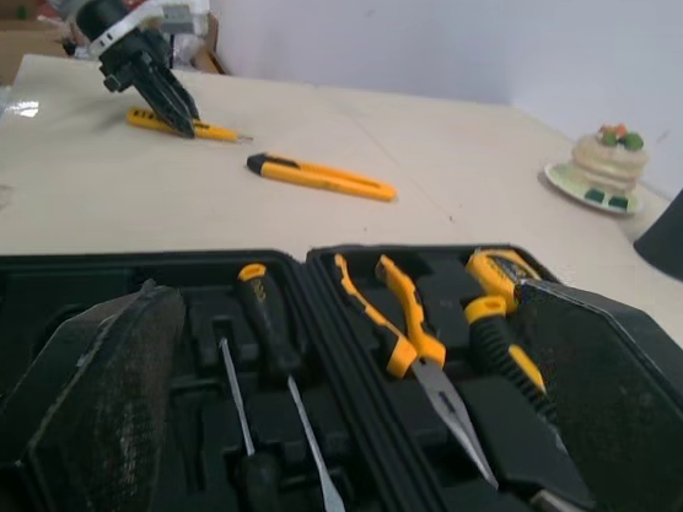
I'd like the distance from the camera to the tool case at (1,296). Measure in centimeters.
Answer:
24.2 centimetres
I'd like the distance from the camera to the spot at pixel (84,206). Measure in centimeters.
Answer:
33.5 centimetres
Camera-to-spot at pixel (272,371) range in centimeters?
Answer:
23.5 centimetres
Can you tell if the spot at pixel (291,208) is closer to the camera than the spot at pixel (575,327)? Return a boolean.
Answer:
False
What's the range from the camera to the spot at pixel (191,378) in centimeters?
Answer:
22.7 centimetres
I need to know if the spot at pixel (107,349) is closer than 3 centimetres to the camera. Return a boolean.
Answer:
False
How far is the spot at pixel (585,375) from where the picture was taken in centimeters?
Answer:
7.8 centimetres
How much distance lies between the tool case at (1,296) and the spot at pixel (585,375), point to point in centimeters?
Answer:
27.2 centimetres
